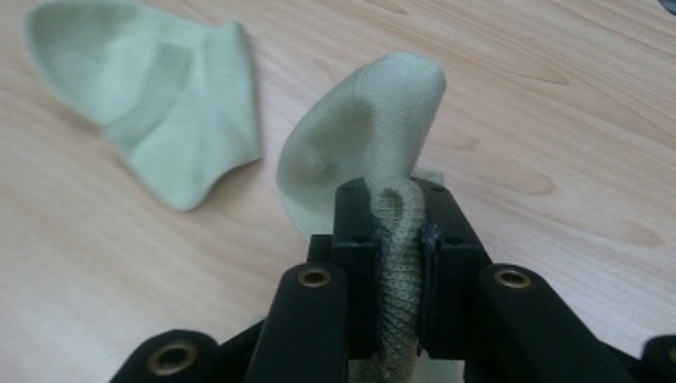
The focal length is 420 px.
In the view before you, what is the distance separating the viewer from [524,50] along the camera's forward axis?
229 millimetres

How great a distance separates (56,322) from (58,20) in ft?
0.483

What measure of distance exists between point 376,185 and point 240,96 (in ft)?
0.472

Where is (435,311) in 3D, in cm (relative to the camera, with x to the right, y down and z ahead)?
(1.8, 2.2, 7.6)

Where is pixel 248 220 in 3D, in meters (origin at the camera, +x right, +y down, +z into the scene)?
(-0.042, 0.013, 0.195)

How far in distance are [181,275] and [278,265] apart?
0.044 m

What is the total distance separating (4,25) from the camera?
25.1 centimetres

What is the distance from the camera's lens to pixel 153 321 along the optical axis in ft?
0.585

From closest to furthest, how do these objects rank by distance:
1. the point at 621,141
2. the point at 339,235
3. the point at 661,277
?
1. the point at 339,235
2. the point at 661,277
3. the point at 621,141

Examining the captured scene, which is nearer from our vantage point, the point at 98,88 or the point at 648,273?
the point at 648,273

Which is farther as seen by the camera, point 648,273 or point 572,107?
point 572,107

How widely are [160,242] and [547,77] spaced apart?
21.5cm

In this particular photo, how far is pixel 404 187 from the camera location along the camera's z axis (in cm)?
9.2

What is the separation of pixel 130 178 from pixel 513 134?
19.3 centimetres

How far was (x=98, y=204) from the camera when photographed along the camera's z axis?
20.1 cm

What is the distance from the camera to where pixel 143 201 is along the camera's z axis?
20.2 cm

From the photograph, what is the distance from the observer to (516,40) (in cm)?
23.2

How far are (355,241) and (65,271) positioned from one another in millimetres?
170

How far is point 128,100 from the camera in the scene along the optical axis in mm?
215

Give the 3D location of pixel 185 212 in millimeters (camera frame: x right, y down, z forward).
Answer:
(-72, 10, 198)

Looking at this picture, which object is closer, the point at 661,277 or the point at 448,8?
the point at 661,277

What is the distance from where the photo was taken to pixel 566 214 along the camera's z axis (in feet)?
0.622

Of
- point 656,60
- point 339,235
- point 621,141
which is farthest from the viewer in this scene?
point 656,60
